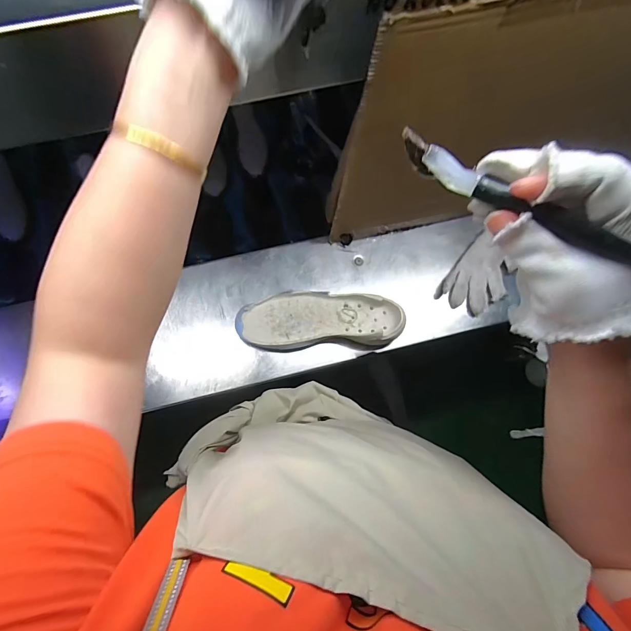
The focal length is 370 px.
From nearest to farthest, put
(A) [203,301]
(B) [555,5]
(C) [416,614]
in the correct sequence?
(C) [416,614] → (B) [555,5] → (A) [203,301]

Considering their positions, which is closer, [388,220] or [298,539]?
[298,539]

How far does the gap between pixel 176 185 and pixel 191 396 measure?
1.471 feet

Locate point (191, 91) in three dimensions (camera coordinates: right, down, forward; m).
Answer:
(-0.074, -0.128, 0.225)

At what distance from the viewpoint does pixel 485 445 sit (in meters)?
0.444

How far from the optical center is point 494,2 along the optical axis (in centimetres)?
35.6

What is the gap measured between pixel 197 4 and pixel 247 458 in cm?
26.1

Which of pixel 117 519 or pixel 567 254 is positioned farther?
pixel 567 254

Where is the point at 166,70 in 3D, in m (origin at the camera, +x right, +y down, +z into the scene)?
(-0.085, -0.135, 0.218)

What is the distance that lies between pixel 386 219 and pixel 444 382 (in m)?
0.331

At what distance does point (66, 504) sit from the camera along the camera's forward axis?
0.149 metres

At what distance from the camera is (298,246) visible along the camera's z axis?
705mm

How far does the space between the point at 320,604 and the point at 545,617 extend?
11.2cm

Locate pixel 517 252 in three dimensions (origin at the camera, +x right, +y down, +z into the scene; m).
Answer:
(0.117, -0.034, 0.233)

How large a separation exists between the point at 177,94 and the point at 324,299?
459mm

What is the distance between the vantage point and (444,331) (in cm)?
71.5

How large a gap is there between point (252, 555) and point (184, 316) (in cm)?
52.5

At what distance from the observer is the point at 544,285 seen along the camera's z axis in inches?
9.04

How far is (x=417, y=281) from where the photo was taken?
0.719m

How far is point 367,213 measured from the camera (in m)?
0.670

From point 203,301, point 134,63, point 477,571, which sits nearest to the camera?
point 477,571

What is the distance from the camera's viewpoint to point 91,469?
166 mm

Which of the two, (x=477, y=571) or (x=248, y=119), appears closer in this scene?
(x=477, y=571)
